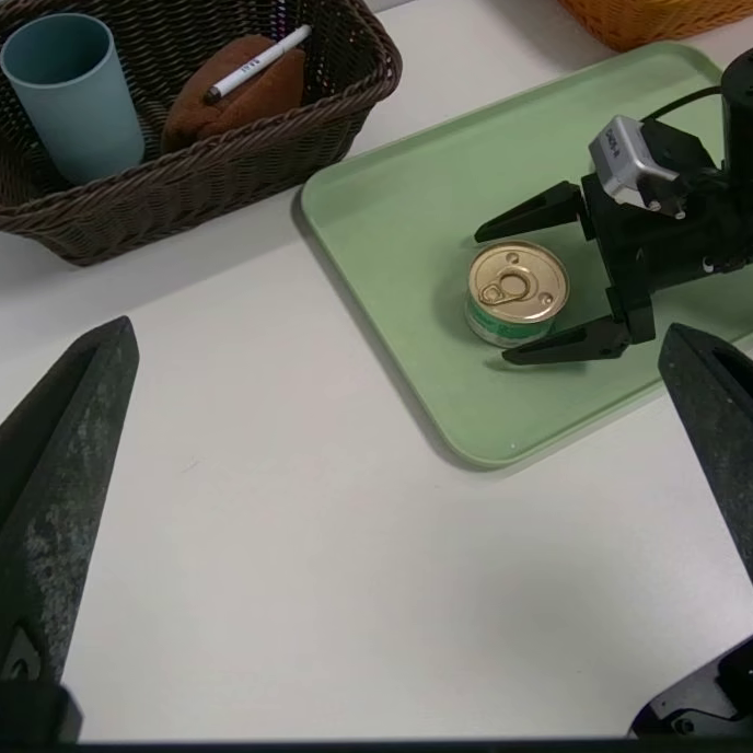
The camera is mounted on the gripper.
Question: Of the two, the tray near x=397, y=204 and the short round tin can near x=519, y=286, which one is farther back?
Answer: The more distant is the tray.

